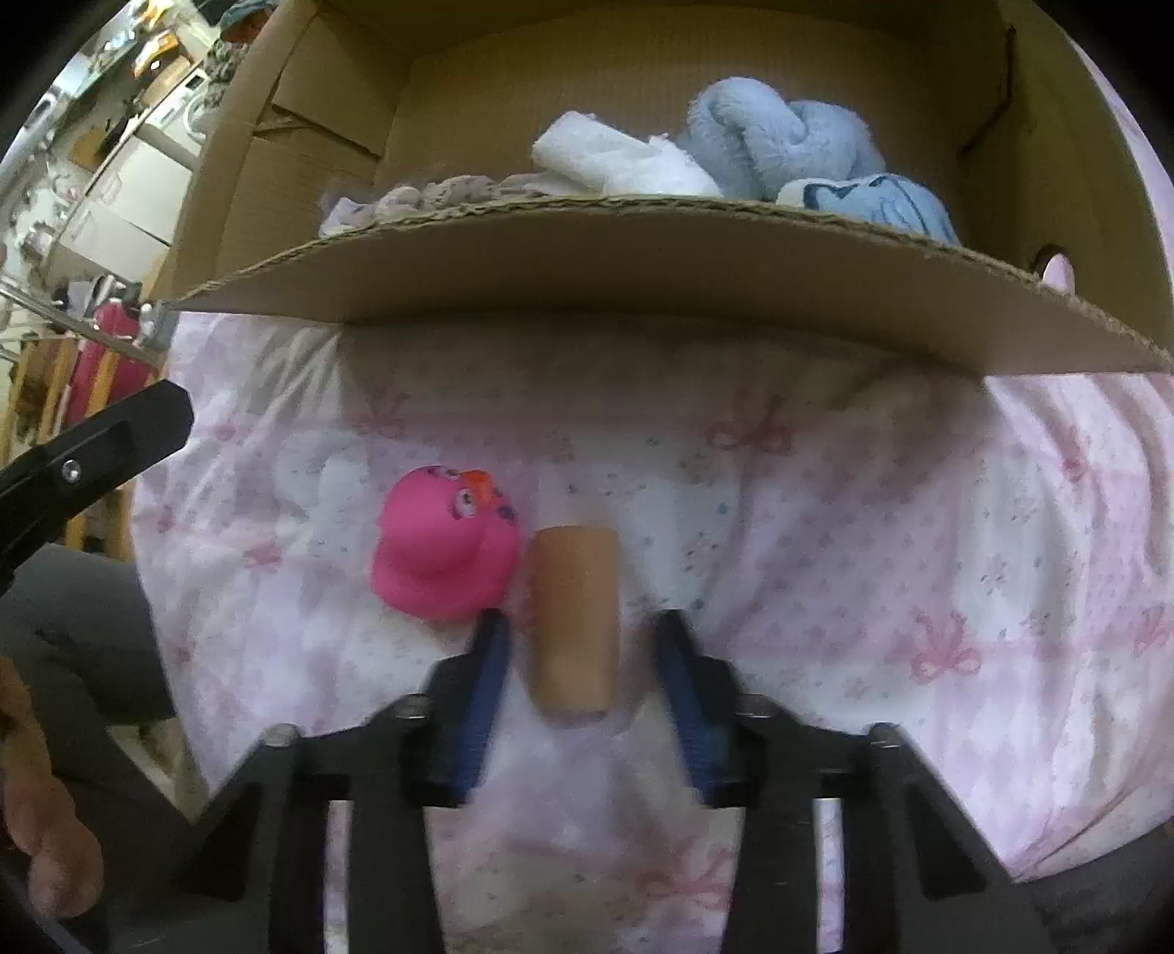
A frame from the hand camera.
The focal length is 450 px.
Input: What is the position of the tan soft cylinder in metres, measured from the camera along the axes x right, y down, z forward?
Output: (-0.002, 0.014, 0.118)
Input: In metres, what is the displacement from the camera's optical center to the pink rubber duck? Use the axes x right, y down, z forward.
Output: (-0.034, 0.011, 0.108)
